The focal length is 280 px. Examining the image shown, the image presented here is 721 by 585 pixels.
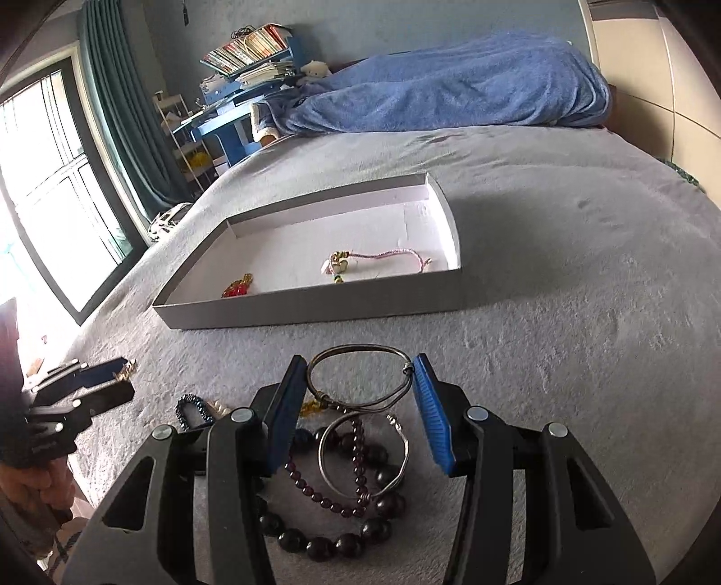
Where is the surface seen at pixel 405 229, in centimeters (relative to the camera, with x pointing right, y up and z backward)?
(5.0, 6.8, -27.7)

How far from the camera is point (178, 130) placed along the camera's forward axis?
4.149 ft

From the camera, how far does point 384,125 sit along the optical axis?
0.826 m

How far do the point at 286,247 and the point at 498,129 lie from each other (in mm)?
687

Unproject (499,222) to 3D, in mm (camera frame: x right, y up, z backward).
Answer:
(149, 77, -256)

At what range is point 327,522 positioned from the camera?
10.3cm

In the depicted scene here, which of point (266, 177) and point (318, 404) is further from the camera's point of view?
point (266, 177)

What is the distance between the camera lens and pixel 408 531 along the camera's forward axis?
0.092 m

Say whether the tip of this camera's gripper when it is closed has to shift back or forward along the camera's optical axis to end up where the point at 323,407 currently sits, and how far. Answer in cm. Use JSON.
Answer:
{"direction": "forward", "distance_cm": 2.5}

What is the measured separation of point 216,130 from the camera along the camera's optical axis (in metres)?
1.374

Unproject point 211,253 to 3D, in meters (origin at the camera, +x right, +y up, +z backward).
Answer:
(-0.193, 0.056, -0.328)

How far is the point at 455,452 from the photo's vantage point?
2.52 inches

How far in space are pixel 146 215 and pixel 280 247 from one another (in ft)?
6.229

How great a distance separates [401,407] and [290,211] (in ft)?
0.964

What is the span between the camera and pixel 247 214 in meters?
0.363

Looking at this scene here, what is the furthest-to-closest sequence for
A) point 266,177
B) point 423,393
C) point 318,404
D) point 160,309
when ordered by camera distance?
point 266,177 > point 160,309 > point 318,404 > point 423,393

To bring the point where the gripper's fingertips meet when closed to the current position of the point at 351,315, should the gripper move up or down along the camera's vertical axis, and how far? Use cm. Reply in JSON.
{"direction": "up", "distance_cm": 2.2}

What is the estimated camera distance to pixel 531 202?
0.273m

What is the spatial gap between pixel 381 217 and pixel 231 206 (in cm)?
37.9

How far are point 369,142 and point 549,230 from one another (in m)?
0.584

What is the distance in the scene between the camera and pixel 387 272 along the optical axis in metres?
0.234

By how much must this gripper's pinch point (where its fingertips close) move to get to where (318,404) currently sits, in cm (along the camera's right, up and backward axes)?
(-2.4, -2.9, -2.7)

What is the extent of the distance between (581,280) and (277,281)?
10.97 inches

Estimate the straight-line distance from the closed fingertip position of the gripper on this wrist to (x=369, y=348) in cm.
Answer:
1.4

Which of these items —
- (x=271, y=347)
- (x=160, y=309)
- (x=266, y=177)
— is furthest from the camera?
(x=266, y=177)

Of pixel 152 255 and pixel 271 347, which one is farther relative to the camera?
pixel 152 255
